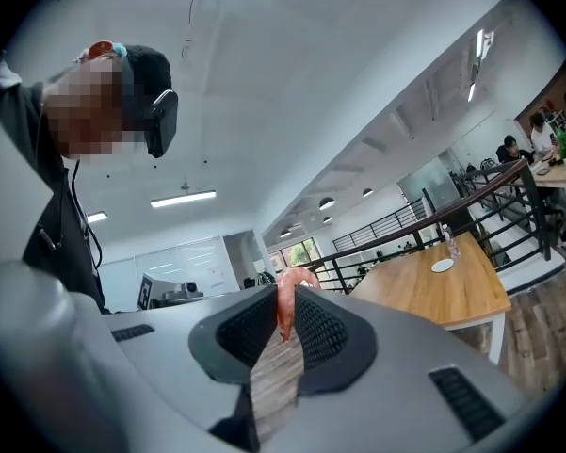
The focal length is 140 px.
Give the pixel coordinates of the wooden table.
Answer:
(442,287)

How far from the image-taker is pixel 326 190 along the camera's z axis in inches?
220.50

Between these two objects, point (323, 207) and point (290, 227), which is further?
point (290, 227)

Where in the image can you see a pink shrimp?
(286, 306)

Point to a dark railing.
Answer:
[428, 229]

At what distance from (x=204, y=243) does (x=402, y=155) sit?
6.83m

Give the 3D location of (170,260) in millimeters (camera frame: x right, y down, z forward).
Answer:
(-2195, 686, 2375)

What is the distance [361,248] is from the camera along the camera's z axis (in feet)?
4.88

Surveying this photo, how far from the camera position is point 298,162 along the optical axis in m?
1.87

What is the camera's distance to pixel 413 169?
3.82 m

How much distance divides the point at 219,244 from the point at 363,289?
2.71 meters

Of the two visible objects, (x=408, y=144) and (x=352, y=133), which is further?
(x=408, y=144)

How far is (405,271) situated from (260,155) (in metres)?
2.88

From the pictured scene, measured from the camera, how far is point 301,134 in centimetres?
167.8

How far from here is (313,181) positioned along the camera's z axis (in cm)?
176.4

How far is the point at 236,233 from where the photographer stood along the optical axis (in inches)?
121.91

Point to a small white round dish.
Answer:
[444, 265]

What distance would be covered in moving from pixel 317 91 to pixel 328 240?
701.0 cm

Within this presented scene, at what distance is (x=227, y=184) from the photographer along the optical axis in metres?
3.08

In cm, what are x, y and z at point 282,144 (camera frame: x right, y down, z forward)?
(-2.1, -130.2, 206.0)
